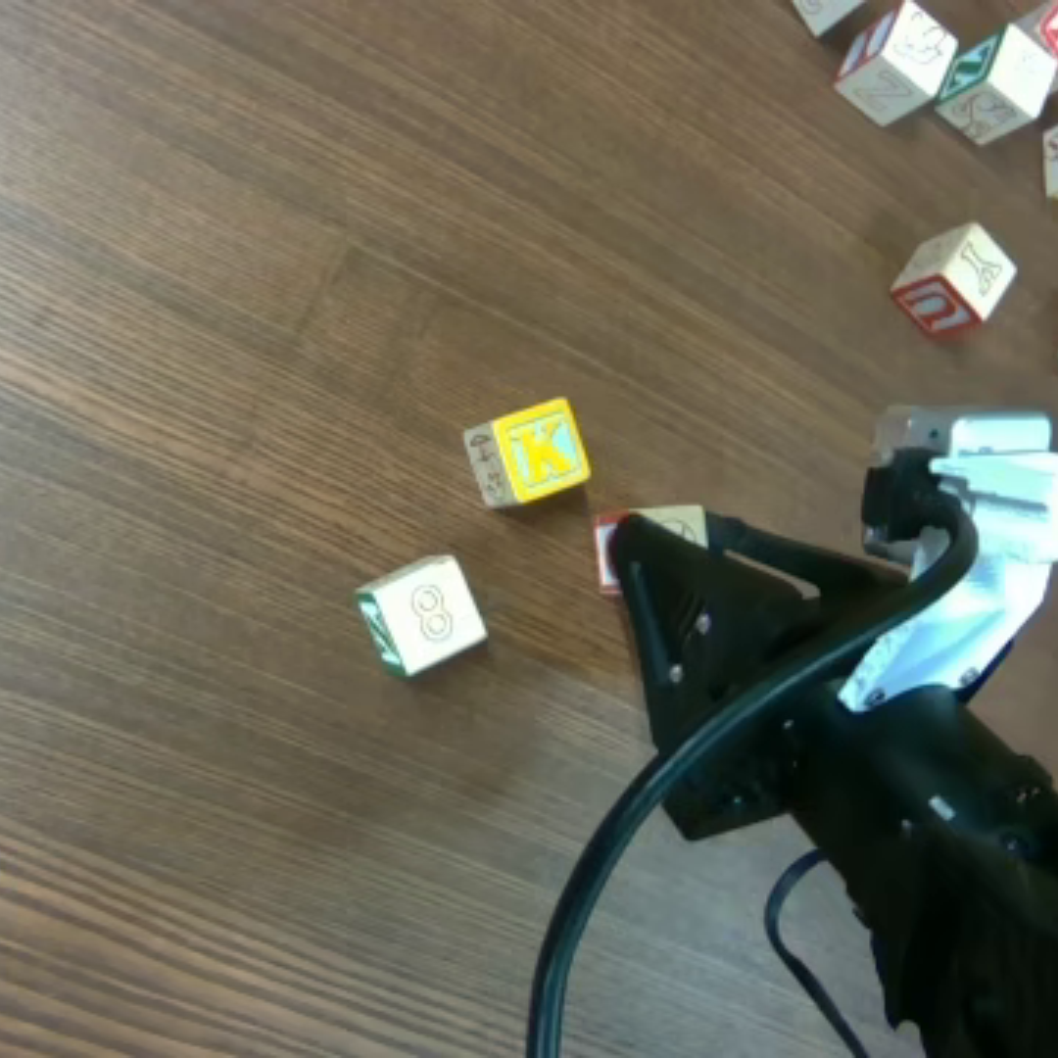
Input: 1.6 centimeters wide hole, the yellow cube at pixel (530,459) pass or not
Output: no
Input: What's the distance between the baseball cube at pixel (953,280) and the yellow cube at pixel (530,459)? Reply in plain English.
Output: That's roughly 20.1 centimeters.
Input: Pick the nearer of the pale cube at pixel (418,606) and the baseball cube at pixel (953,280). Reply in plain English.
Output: The pale cube is nearer.
